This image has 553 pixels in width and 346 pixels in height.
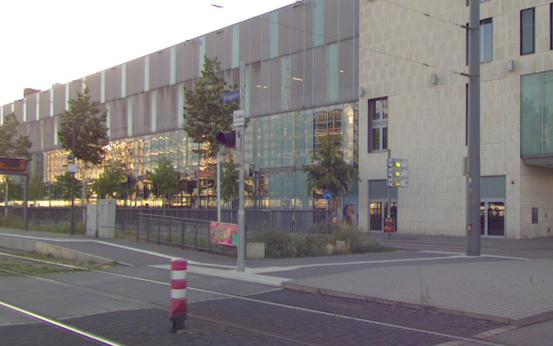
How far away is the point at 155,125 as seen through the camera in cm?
6031

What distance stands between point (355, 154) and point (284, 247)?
24.4 m

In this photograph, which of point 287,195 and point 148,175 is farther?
point 148,175

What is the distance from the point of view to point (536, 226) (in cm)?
3286

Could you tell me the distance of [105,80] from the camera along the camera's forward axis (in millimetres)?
68665

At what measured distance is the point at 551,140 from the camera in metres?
30.8

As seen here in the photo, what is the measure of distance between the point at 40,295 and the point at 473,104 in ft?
48.7

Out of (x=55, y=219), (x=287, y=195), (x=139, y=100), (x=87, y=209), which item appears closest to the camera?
(x=87, y=209)

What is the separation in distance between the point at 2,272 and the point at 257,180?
3310 centimetres

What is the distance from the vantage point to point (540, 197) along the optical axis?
33.4 m

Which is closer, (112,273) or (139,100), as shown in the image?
(112,273)

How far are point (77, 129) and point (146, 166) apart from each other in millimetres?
35619

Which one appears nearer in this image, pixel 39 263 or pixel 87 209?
pixel 39 263

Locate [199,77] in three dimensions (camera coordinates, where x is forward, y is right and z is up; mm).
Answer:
(18253, -2433, 2896)

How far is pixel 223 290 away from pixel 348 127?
3261 centimetres

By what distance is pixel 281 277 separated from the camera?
10857mm

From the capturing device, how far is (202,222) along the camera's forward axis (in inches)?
693

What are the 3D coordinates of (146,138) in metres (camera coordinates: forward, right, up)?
(61.48, -13.82, 3.52)

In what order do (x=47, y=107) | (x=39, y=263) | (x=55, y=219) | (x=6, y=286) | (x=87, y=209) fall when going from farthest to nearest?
(x=47, y=107)
(x=55, y=219)
(x=87, y=209)
(x=39, y=263)
(x=6, y=286)

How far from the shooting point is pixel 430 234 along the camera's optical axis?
1324 inches

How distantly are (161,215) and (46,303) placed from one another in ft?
49.2

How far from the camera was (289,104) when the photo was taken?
46.0 m

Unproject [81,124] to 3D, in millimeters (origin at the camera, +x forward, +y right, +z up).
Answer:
(25322, -8562, 2038)
